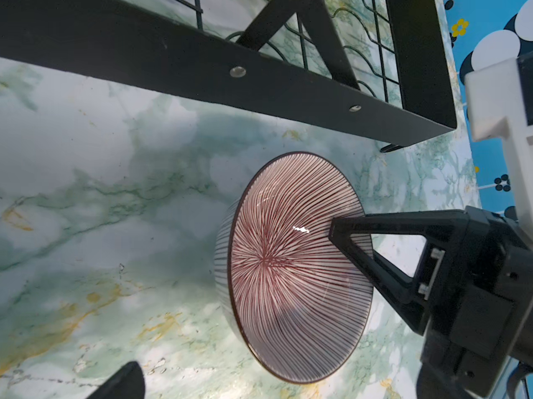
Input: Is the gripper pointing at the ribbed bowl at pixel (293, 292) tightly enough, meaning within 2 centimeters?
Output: no
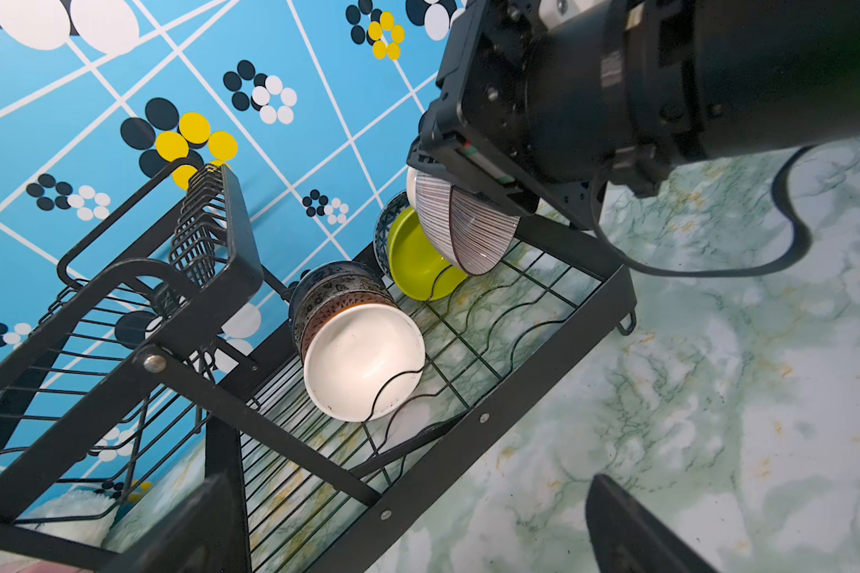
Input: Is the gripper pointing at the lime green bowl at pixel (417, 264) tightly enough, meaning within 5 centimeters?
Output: no
